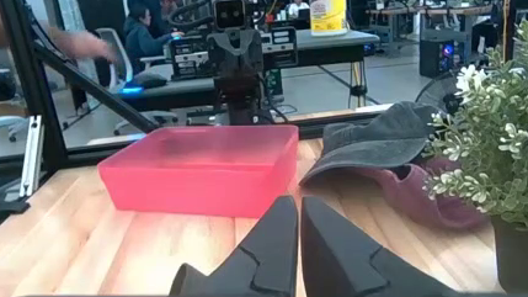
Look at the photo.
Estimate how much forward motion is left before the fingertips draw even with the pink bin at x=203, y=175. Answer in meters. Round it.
0.36 m

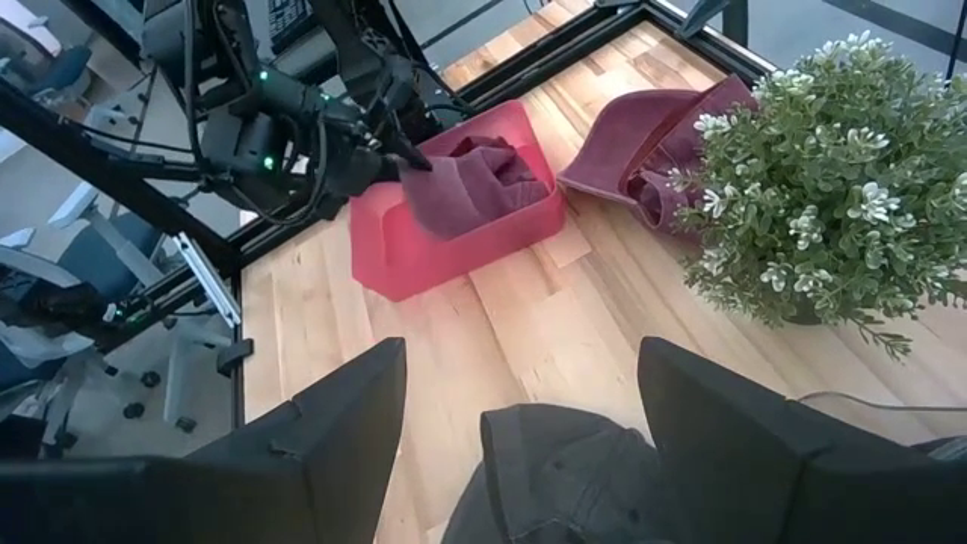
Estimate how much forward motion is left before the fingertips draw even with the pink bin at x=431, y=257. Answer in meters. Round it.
0.41 m

